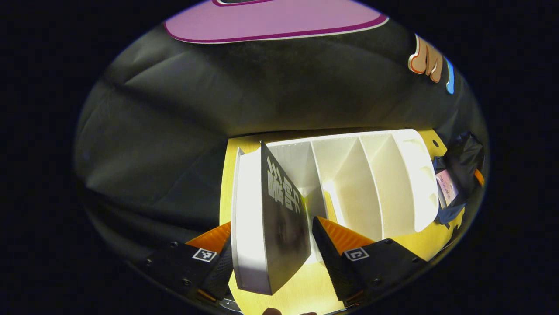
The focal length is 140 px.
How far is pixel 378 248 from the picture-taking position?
0.182 feet

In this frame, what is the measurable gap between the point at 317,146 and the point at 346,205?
185 mm

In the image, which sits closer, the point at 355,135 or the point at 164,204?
the point at 355,135

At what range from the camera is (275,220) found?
10.0 cm

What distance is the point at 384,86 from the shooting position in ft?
0.609

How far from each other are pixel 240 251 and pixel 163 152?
32.3 cm

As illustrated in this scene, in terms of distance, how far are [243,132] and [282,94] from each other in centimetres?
15.7

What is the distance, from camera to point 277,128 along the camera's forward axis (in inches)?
13.10

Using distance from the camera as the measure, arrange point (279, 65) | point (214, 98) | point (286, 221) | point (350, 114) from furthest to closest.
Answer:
point (350, 114) > point (214, 98) > point (279, 65) > point (286, 221)

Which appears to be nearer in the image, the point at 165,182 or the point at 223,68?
the point at 223,68

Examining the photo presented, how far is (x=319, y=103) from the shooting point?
249 millimetres

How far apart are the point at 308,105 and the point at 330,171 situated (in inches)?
6.34

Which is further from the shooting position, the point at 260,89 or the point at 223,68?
the point at 260,89

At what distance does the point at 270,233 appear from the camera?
82mm

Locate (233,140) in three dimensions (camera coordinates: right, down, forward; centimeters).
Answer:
(-15.1, -7.2, 43.7)

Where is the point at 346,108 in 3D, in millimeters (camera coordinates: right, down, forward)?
(145, -128, 262)

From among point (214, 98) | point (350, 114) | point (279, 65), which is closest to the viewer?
point (279, 65)

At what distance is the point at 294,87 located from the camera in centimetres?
20.6

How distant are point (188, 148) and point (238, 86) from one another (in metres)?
0.230

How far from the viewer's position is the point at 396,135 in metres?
0.194

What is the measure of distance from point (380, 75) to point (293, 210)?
302mm

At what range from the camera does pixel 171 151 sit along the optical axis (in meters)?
0.271

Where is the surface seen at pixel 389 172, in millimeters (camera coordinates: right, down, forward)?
(227, 28, 223)
